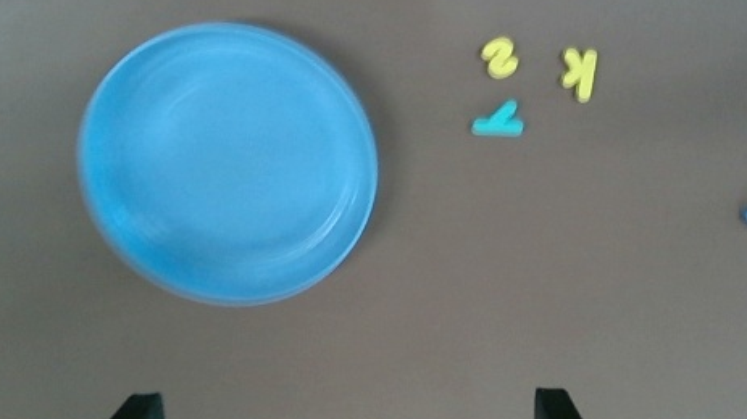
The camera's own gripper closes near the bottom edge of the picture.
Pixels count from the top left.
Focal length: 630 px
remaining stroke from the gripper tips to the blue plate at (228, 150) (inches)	10.9
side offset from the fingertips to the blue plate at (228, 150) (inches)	left 4.1
